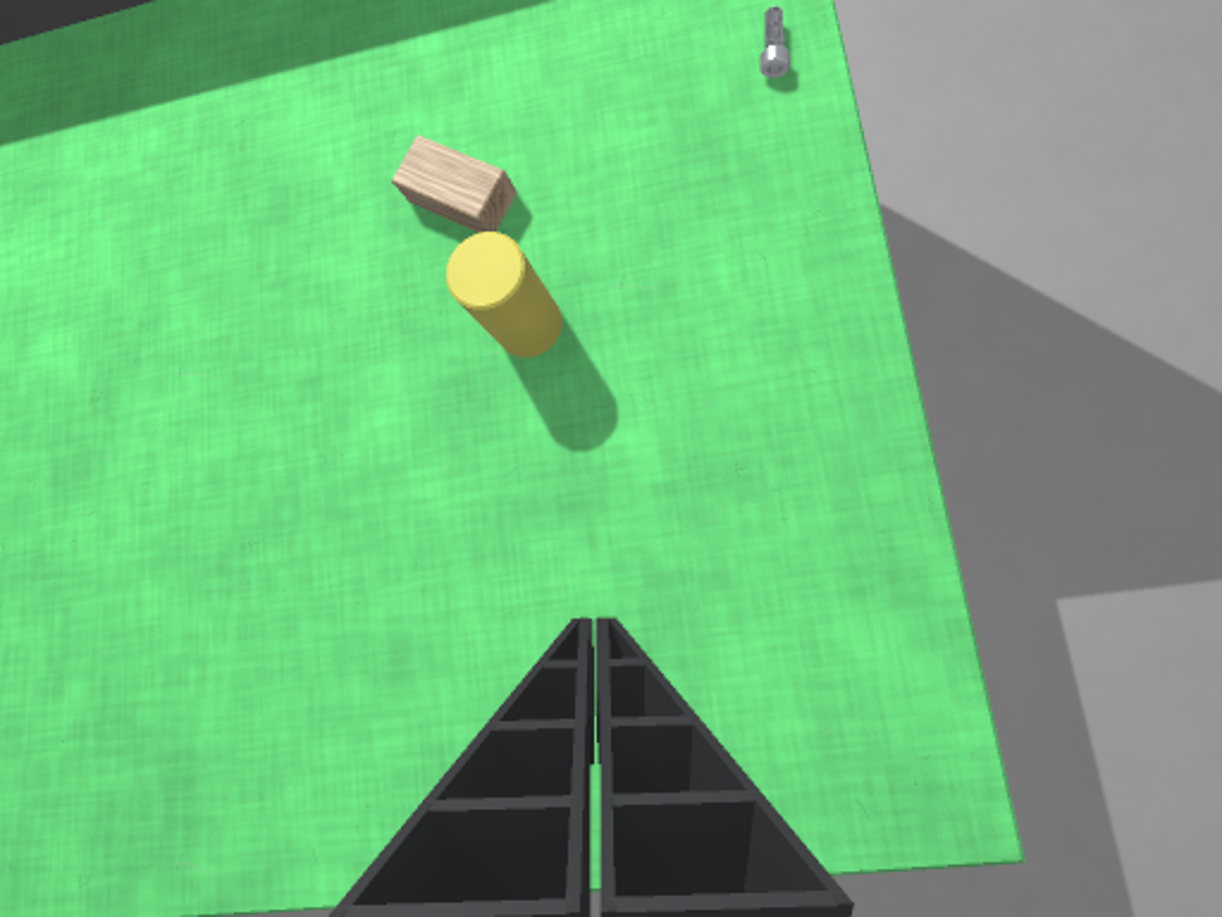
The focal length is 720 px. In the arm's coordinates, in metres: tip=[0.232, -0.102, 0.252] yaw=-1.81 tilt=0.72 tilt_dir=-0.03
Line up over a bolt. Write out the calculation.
Bolt: at (774, 51)
Where the gripper would land if lowered straight down: (684, 613)
Offset right in the picture ≈ 0.062 m
Offset up in the picture ≈ 0.289 m
Picture right, in the arm's axes = (cos(yaw), sin(yaw)) = (cos(-1.81), sin(-1.81)) = (-0.237, -0.972)
Picture up, in the arm's axes = (-sin(yaw), cos(yaw)) = (0.972, -0.237)
Move = offset right * picture right + offset up * picture up = 0.062 * (-0.237, -0.972) + 0.289 * (0.972, -0.237) = (0.266, -0.129) m
Target = tip + move = (0.232, -0.102) + (0.266, -0.129) = (0.498, -0.231) m
Distance to move = sqrt(0.266^2 + (-0.129)^2) = 0.296 m
Lined up before the move (within 0.02 m)? 0.296 >= 0.02, so no
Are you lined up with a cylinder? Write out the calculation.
Cylinder: at (504, 294)
Where the gripper would land if lowered straight down: (684, 613)
Offset right in the picture ≈ -0.068 m
Offset up in the picture ≈ 0.142 m
Picture right, in the arm's axes = (cos(yaw), sin(yaw)) = (cos(-1.81), sin(-1.81)) = (-0.237, -0.972)
Picture up, in the arm's axes = (-sin(yaw), cos(yaw)) = (0.972, -0.237)
Move = offset right * picture right + offset up * picture up = -0.068 * (-0.237, -0.972) + 0.142 * (0.972, -0.237) = (0.154, 0.032) m
Target = tip + move = (0.232, -0.102) + (0.154, 0.032) = (0.386, -0.070) m
Distance to move = sqrt(0.154^2 + 0.032^2) = 0.157 m
Lined up (within 0.02 m)? 0.157 >= 0.02, so no
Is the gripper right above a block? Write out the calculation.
Block: at (454, 185)
Where the gripper would land if lowered straight down: (684, 613)
Offset right in the picture ≈ -0.112 m
Offset up in the picture ≈ 0.230 m
Picture right, in the arm's axes = (cos(yaw), sin(yaw)) = (cos(-1.81), sin(-1.81)) = (-0.237, -0.972)
Picture up, in the arm's axes = (-sin(yaw), cos(yaw)) = (0.972, -0.237)
Move = offset right * picture right + offset up * picture up = -0.112 * (-0.237, -0.972) + 0.230 * (0.972, -0.237) = (0.250, 0.054) m
Target = tip + move = (0.232, -0.102) + (0.250, 0.054) = (0.482, -0.048) m
Distance to move = sqrt(0.250^2 + 0.054^2) = 0.256 m
Lined up (within 0.02 m)? 0.256 >= 0.02, so no
